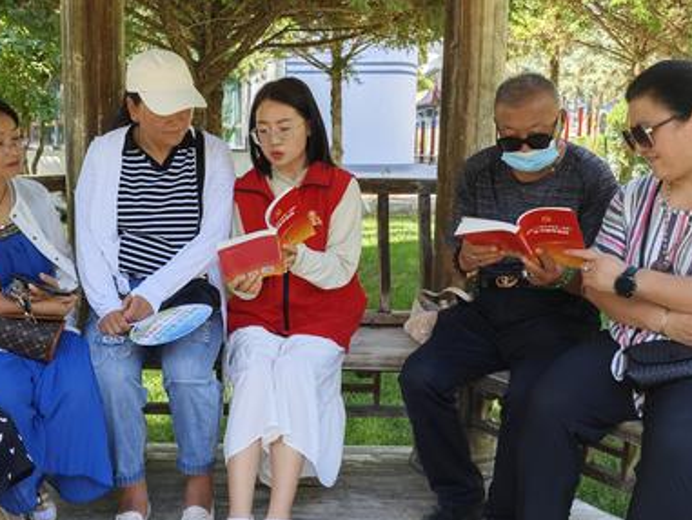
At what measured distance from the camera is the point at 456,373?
12.2ft

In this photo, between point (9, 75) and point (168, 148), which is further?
point (9, 75)

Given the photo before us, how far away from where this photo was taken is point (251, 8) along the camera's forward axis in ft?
31.6

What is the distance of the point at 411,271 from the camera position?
10515mm

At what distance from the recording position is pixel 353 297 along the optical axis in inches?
150

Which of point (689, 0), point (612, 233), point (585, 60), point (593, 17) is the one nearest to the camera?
point (612, 233)

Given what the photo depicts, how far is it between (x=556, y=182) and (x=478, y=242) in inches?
19.0

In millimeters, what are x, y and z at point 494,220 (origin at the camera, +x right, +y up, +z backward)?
(533, 140, -3495)

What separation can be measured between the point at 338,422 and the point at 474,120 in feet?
5.06

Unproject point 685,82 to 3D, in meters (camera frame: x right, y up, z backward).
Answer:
(1.00, 0.53, -2.94)

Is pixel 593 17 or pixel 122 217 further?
pixel 593 17

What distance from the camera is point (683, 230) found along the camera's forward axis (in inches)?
121

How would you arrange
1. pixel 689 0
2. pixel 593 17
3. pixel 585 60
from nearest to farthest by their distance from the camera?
1. pixel 689 0
2. pixel 593 17
3. pixel 585 60

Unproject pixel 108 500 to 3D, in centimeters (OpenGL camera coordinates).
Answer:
(-100, -101, -391)

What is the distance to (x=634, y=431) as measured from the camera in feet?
10.3

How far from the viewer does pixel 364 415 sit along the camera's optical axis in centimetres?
435

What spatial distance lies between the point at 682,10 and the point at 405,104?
12934 millimetres

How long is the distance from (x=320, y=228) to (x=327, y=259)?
0.49 ft

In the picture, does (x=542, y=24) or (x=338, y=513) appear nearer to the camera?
(x=338, y=513)

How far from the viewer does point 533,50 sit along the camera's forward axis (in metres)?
22.7

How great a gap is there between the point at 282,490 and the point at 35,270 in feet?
4.31

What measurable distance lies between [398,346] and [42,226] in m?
1.59

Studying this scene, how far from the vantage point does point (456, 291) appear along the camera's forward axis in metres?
3.95
